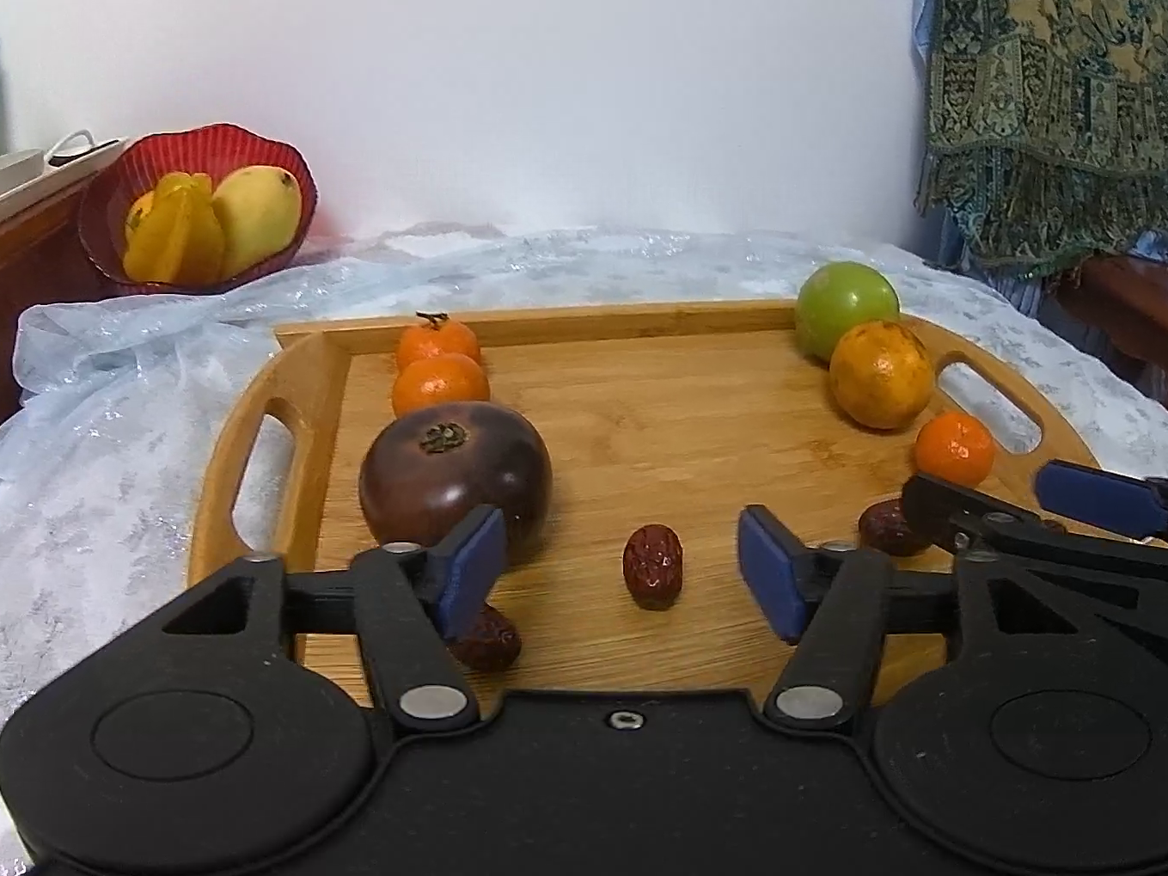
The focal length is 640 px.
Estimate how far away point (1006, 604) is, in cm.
8.1
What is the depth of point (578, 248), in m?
0.530
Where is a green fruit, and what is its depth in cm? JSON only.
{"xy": [845, 294], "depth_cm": 32.0}
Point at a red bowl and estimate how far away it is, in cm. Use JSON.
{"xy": [224, 147], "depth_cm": 48.6}
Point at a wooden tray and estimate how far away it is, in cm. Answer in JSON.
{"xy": [678, 414], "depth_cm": 29.6}
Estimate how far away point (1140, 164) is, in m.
0.666
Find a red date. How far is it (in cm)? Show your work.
Location: (654, 562)
Opposite edges: (623, 567), (682, 567)
Span in the image = 682 - 623 = 59 px
Physical span: about 1.9 cm
Distance = focal length * physical span / span in the image = 640 * 1.9 / 59 = 20.6 cm
